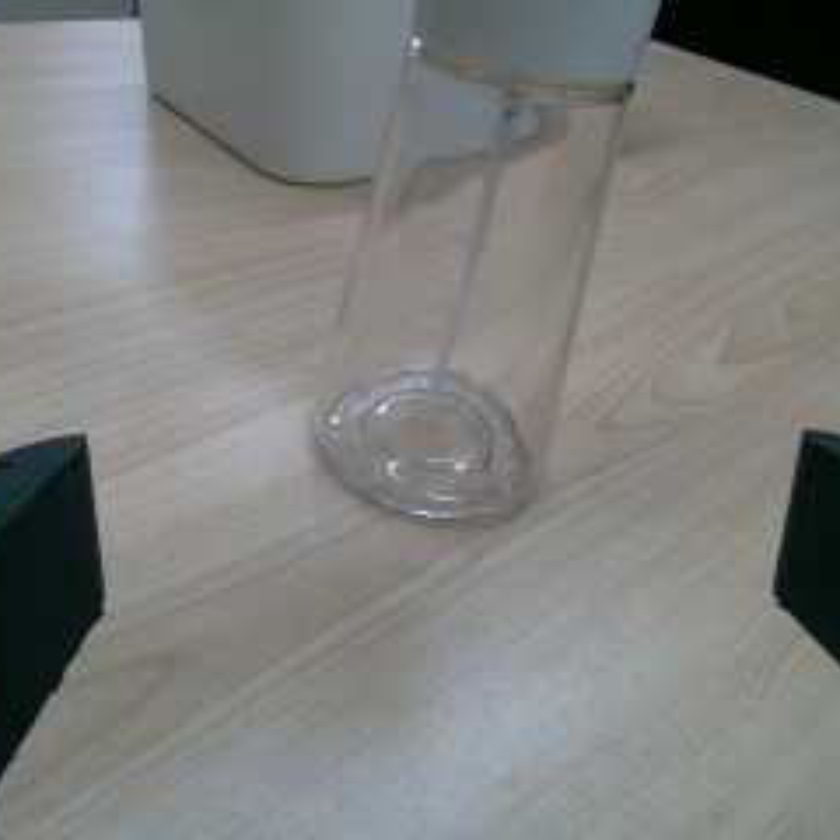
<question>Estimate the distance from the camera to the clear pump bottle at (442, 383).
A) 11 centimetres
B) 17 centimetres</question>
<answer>B)</answer>
